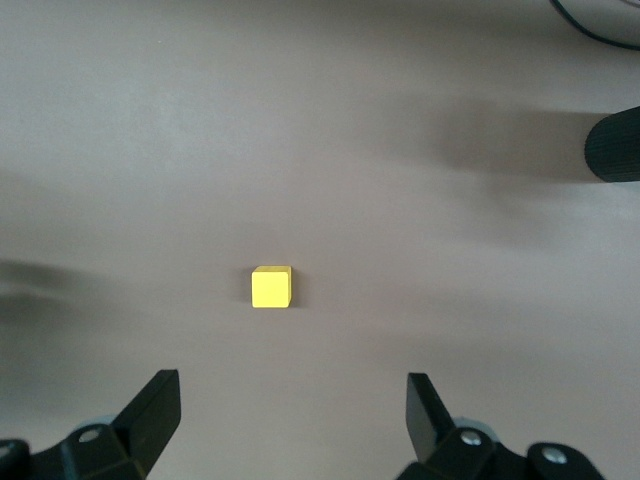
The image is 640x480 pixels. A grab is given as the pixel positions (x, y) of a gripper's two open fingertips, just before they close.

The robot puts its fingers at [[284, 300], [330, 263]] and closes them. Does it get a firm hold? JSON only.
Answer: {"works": false, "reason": "finger_hits_object"}

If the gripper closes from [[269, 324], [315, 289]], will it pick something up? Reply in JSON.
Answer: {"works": false, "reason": "slips"}

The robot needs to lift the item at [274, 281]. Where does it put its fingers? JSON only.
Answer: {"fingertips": [[250, 283], [297, 284]]}

